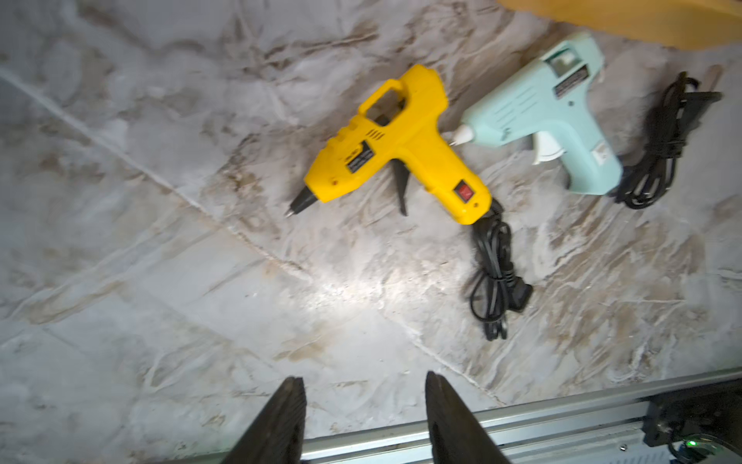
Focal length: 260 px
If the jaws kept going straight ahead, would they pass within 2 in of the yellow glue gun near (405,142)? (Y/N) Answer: N
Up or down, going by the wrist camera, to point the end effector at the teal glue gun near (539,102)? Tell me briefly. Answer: Looks like up.
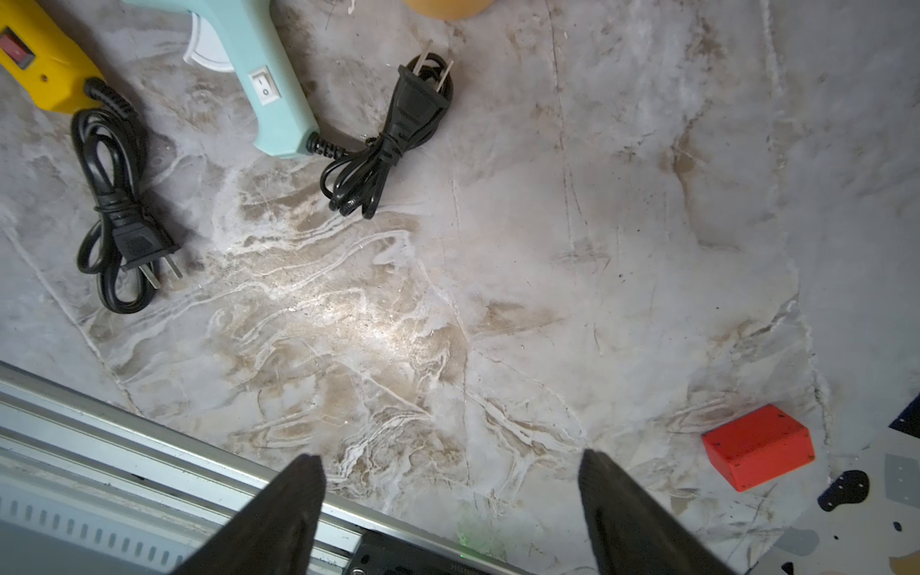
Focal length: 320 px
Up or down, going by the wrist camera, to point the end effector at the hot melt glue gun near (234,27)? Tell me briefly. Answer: Looks like up.
